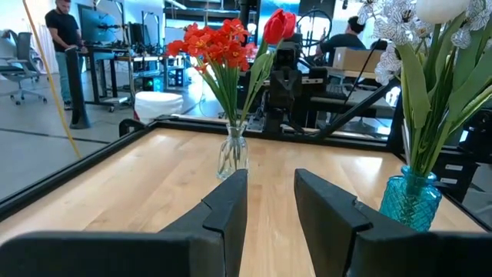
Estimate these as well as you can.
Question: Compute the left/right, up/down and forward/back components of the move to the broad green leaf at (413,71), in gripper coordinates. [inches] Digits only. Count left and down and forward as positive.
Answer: [-5.7, -1.5, 5.6]

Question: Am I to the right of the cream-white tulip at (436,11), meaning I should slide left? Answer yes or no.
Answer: no

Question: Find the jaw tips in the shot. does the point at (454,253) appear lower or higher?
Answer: lower

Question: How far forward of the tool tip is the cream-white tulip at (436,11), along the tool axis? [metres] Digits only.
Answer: 0.141

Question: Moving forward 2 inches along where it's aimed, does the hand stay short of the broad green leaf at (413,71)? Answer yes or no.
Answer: yes

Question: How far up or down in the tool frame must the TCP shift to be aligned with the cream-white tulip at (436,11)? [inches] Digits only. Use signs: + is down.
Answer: -3.4

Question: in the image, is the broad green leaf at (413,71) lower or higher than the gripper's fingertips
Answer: higher

